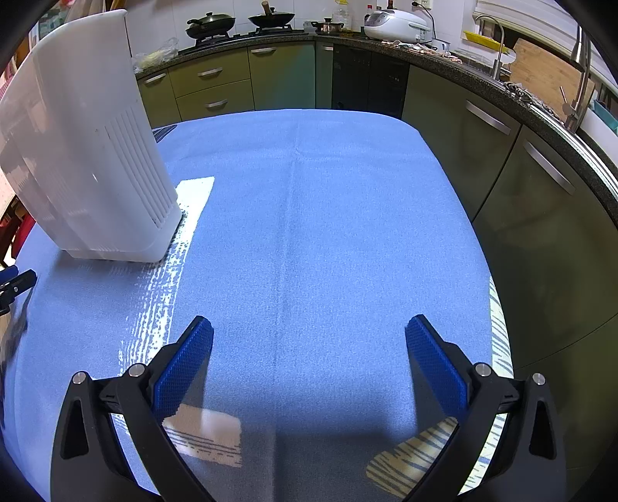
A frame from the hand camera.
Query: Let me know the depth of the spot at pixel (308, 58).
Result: It's 108.4 centimetres away.
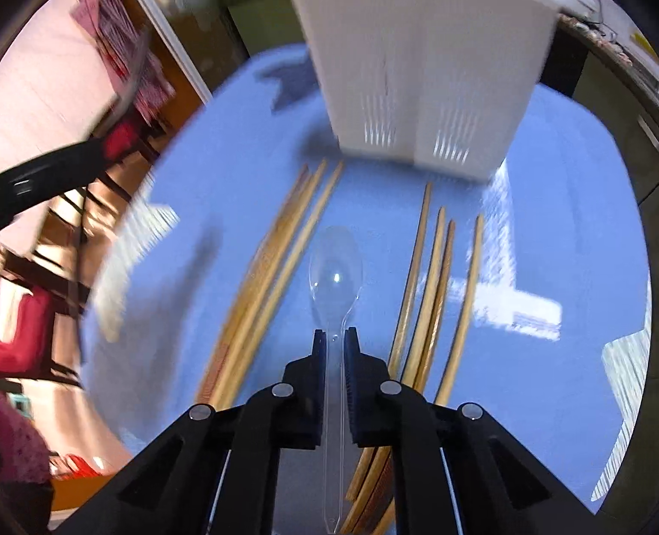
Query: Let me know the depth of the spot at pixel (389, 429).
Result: It's 6.3 centimetres away.
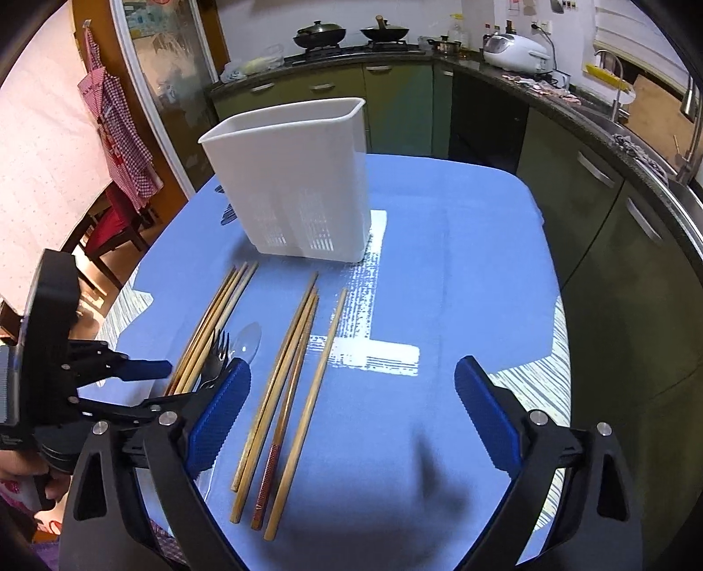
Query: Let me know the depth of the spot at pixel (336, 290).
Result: It's 27.1 centimetres away.
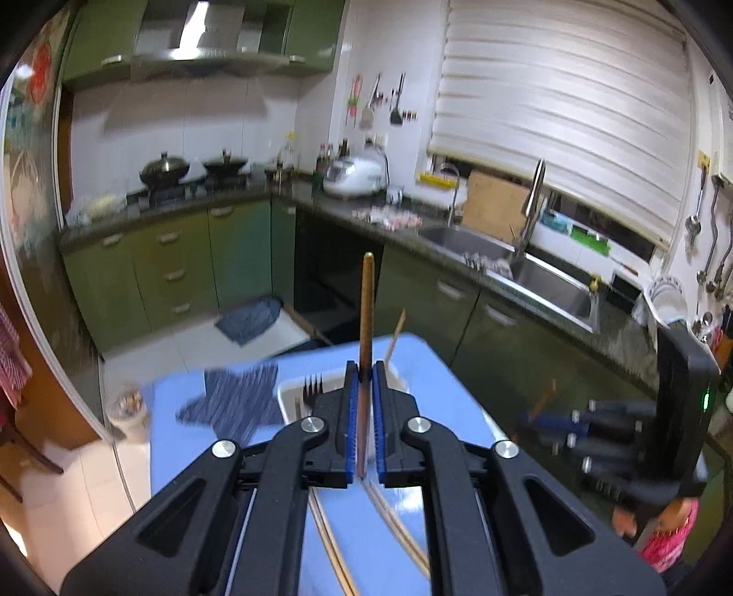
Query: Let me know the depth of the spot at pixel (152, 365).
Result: It's 125.0 centimetres away.
